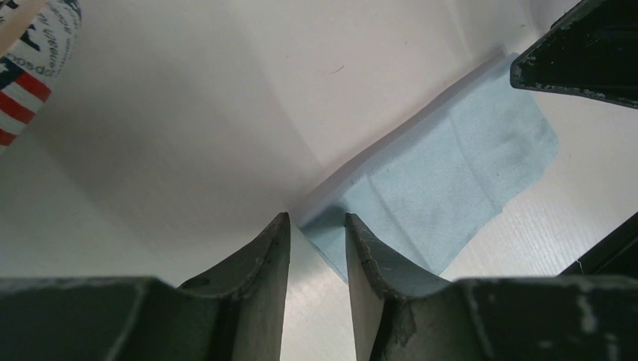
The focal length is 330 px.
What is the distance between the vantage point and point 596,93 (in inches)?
4.78

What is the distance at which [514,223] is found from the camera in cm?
18.1

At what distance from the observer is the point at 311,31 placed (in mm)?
143

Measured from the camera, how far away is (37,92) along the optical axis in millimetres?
86

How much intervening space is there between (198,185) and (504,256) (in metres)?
0.168

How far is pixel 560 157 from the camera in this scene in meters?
0.181

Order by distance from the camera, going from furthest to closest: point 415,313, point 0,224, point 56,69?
point 0,224, point 56,69, point 415,313

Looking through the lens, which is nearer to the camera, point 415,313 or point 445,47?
point 415,313

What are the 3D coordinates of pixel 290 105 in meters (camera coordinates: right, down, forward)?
(-0.014, -0.035, 0.146)

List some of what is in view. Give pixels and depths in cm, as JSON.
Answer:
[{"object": "rounded flag-print case", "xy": [30, 53], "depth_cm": 8.1}]

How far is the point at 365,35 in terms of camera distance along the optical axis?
14.8cm

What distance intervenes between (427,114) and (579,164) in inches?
4.05

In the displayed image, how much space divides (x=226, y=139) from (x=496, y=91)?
136mm

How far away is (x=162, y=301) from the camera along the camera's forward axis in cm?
3.5

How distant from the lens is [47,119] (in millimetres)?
127

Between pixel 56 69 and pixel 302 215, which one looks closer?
pixel 56 69

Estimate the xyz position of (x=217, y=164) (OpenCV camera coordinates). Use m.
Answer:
(-0.046, -0.008, 0.143)

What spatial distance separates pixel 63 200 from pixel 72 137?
26 millimetres
